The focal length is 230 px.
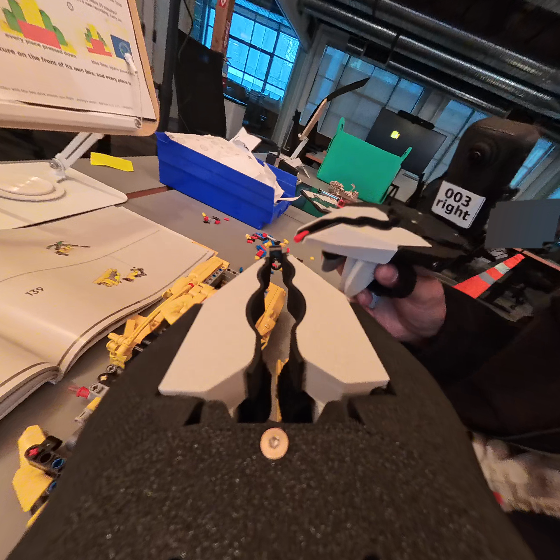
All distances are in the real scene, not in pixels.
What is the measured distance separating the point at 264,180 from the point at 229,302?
0.531 m

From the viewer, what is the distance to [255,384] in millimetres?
75

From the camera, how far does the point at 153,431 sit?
2.17 inches

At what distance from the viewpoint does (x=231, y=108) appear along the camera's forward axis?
4.489 metres

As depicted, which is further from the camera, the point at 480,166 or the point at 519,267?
the point at 519,267

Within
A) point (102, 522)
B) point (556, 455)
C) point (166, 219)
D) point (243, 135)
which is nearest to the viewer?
point (102, 522)

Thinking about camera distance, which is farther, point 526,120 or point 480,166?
point 526,120

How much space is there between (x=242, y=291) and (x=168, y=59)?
2.518ft

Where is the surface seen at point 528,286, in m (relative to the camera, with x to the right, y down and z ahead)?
(3.115, 0.082, 2.947)

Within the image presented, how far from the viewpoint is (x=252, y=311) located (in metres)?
0.094

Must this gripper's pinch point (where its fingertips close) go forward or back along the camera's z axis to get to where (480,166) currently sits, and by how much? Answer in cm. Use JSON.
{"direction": "forward", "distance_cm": 2.9}

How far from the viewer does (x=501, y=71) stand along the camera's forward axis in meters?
3.947

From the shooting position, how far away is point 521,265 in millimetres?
2771

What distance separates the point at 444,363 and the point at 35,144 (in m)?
2.936

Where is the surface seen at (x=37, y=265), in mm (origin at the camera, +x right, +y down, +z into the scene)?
(-247, -14, 239)

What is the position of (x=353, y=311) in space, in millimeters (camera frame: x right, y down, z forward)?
(29, 12, 91)

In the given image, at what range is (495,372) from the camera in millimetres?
258

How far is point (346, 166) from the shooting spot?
1.290 meters

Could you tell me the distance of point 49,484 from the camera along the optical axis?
0.131 meters

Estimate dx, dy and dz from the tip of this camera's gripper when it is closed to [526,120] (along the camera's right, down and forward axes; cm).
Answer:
(452.9, -291.5, 417.3)

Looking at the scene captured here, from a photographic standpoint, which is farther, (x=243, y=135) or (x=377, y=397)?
(x=243, y=135)

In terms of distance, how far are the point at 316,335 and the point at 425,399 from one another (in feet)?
0.112

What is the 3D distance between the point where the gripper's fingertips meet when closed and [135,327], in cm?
17.8

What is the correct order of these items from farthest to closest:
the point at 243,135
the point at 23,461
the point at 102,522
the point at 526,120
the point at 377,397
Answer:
the point at 526,120 > the point at 243,135 > the point at 23,461 > the point at 377,397 > the point at 102,522

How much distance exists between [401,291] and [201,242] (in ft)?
1.105

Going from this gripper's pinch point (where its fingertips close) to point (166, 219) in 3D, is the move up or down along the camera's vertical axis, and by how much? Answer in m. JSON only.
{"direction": "up", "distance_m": 0.096}

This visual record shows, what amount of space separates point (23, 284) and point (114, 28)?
1.200ft
